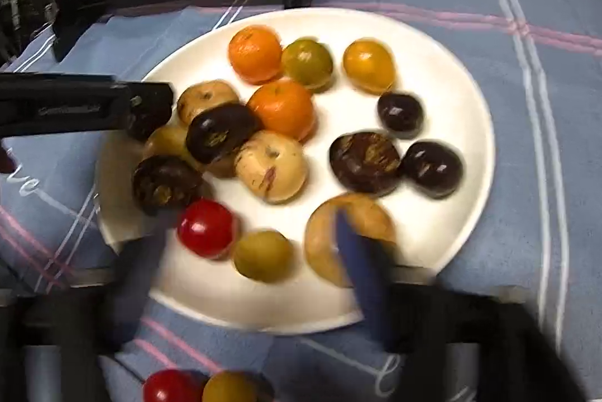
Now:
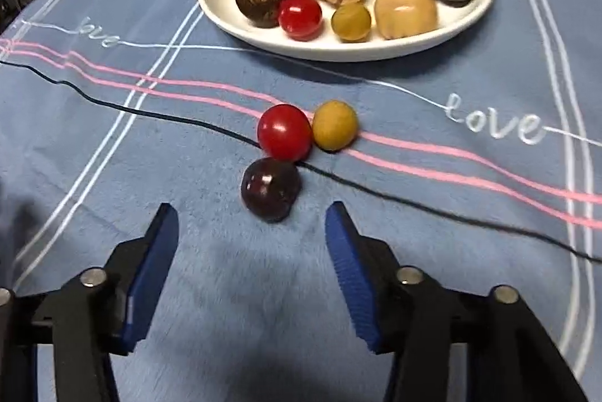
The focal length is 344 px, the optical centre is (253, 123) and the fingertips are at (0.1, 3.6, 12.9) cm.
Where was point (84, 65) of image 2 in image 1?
[4, 220]
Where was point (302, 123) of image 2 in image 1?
[190, 393]
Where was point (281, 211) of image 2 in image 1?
out of view
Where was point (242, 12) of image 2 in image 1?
[141, 209]
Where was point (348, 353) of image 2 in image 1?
out of view
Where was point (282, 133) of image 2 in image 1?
out of view
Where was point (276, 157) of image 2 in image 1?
out of view
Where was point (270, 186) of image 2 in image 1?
out of view
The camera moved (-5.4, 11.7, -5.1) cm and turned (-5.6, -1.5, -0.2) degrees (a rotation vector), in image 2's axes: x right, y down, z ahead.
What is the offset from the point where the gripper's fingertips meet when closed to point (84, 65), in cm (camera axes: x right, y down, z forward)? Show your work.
Match in image 1: (4, 220)
Lens distortion: too large to triangulate
Depth ~ 30.5 cm
Right of the camera ~ -16.5 cm
Down from the camera ~ -5.6 cm
From the fingertips = (right, down, depth) - fingertips = (-16.5, -5.6, 30.5) - (0.1, 3.6, 12.9) = (-16.6, -9.2, 17.6) cm
Between the fingers? no
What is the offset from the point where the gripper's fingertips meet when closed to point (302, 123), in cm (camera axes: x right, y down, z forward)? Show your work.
Match in image 1: (190, 393)
Lens distortion: too large to triangulate
Depth ~ 18.2 cm
Right of the camera = (x - centre x) * depth / focal length = (302 - 253) * 18.2 / 344 = 2.6 cm
Down from the camera = (y - centre y) * depth / focal length = (123 - 123) * 18.2 / 344 = 0.0 cm
From the fingertips = (right, down, depth) - fingertips = (2.6, 0.0, 18.2) - (0.1, 3.6, 12.9) = (2.5, -3.6, 5.3) cm
Between the fingers? no
